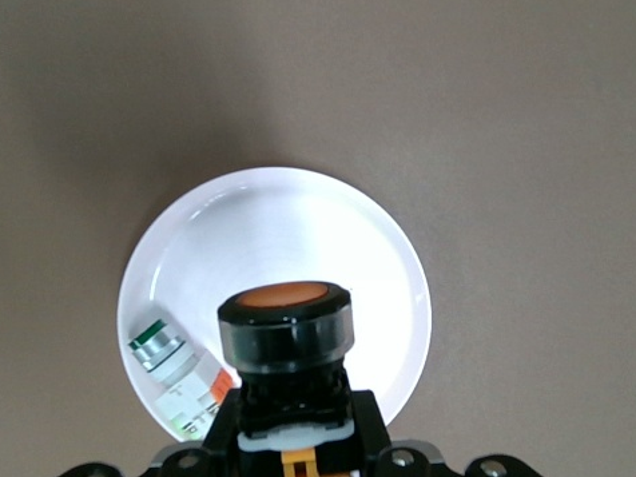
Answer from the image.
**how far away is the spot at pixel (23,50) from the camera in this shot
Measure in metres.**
0.301

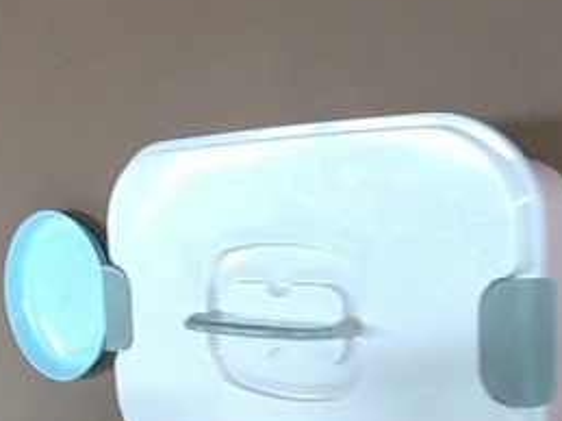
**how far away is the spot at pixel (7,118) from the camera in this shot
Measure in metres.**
0.960

